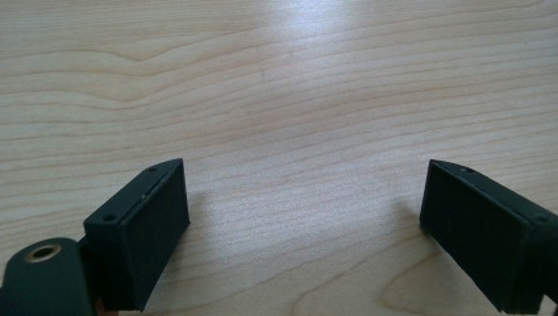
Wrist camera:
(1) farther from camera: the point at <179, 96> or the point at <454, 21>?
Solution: The point at <454, 21>
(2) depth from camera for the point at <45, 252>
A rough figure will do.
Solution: 61 millimetres
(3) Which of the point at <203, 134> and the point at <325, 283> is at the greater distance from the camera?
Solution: The point at <203, 134>
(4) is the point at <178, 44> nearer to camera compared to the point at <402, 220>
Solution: No
